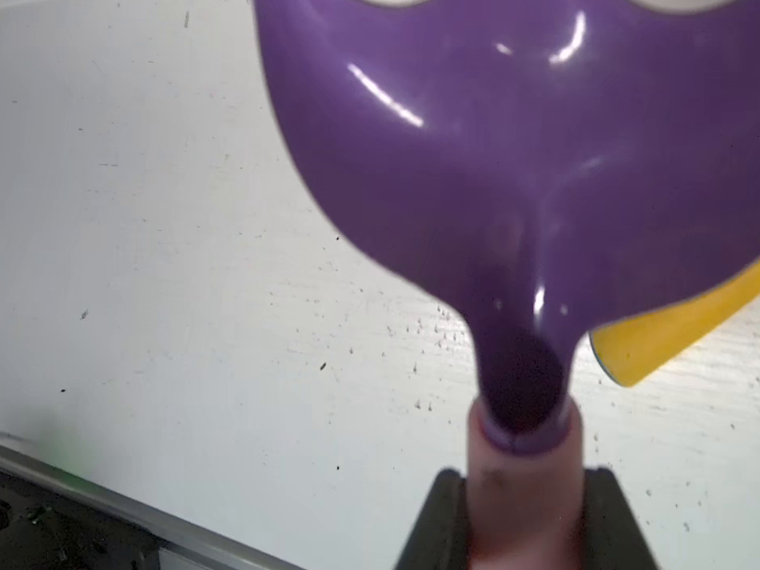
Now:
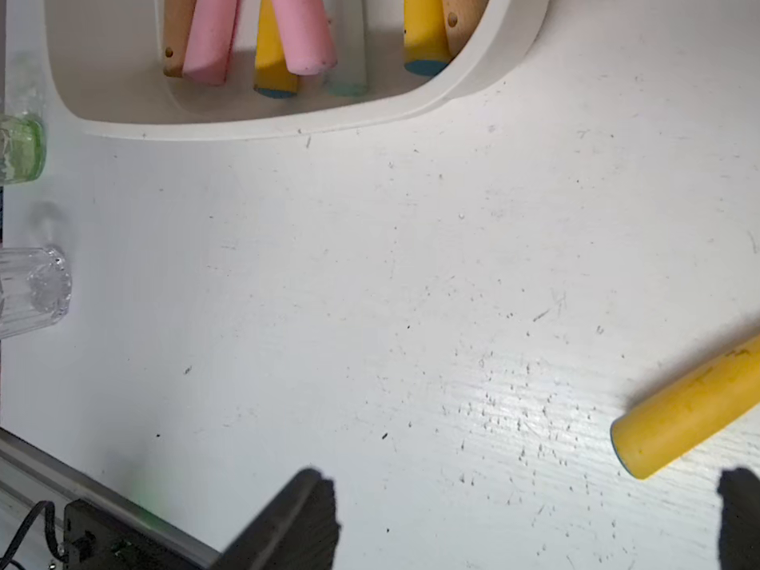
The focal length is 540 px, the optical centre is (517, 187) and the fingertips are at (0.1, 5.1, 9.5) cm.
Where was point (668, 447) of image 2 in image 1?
[660, 348]
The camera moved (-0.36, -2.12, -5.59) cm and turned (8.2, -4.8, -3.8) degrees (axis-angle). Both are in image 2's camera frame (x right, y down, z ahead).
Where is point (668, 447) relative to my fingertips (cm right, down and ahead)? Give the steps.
Same point in image 1: (660, 348)
Lens distortion: small
With the camera's turn undone = (660, 348) rotated by (-8.2, 4.8, 3.8) degrees = (705, 454)
Disparity in x = 705 - 668 = 37 px
Pixels from centre = 705 - 517 = 188 px
Depth = (focal length * move right - pixels from centre * move ahead) / disparity = (540 * (-0.36) - 188 * (-5.59)) / 37 = (-194.4 - (-1050.92)) / 37 = 856.52 / 37 = 23.1 cm
Right of the camera ~ 6.5 cm
Down from the camera ~ 10.4 cm
Offset = (right, down, depth) - fingertips = (6.5, 10.4, 23.1) - (0.1, 5.1, 9.5) = (6.4, 5.3, 13.6) cm
Between the fingers? no
